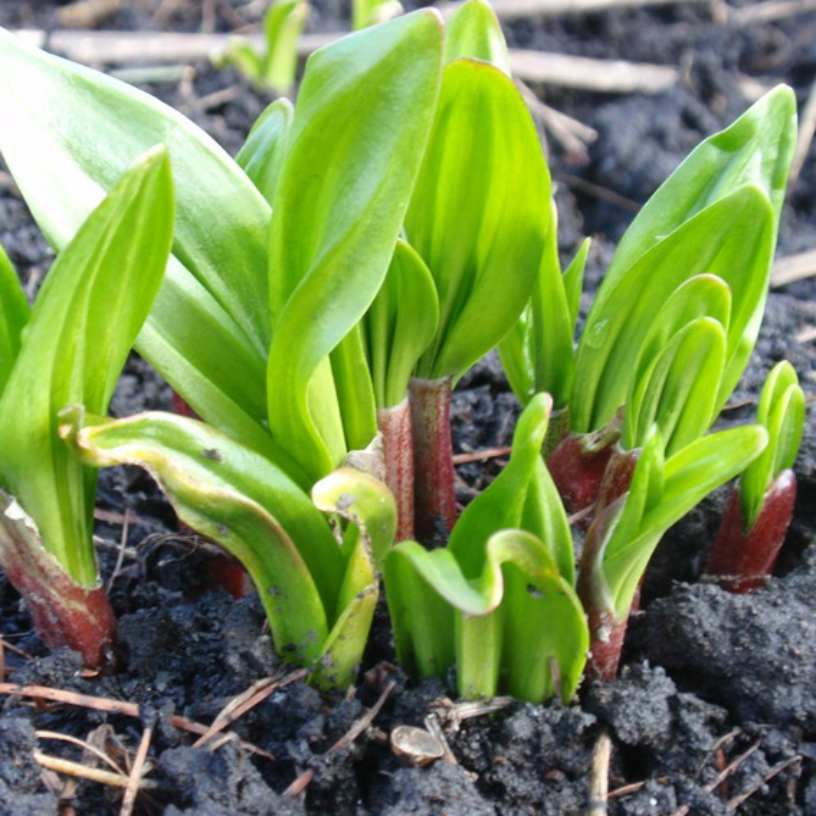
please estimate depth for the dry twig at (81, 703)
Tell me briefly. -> About 32 cm.
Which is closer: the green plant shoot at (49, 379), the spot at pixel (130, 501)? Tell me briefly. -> Going with the green plant shoot at (49, 379).
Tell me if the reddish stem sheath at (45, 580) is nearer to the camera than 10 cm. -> no
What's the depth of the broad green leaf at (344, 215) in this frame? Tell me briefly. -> 29 cm, roughly.
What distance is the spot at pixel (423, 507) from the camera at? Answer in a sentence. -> I'd estimate 36 cm.
